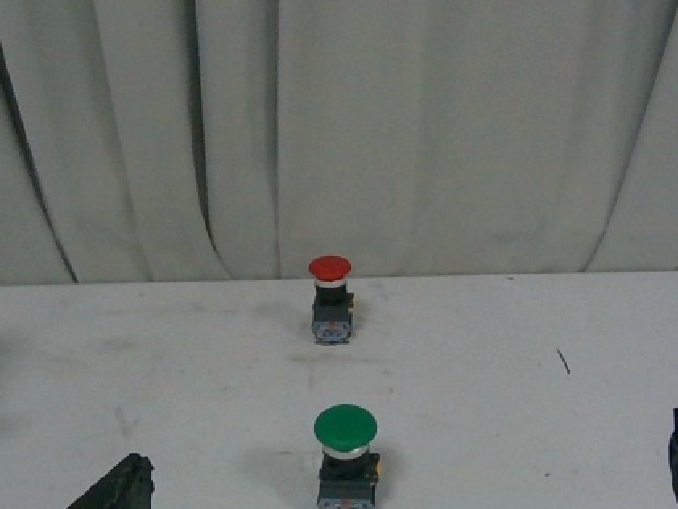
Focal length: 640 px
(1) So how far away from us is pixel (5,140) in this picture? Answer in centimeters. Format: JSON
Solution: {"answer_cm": 61.4}
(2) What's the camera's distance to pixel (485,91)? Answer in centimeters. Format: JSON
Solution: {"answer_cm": 58.4}
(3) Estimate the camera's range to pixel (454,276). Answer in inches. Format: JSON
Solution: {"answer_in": 27.7}
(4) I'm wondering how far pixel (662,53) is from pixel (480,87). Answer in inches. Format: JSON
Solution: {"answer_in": 6.2}
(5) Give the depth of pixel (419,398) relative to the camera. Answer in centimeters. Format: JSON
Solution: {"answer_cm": 51.7}
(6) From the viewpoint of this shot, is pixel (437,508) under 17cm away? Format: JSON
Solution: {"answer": false}
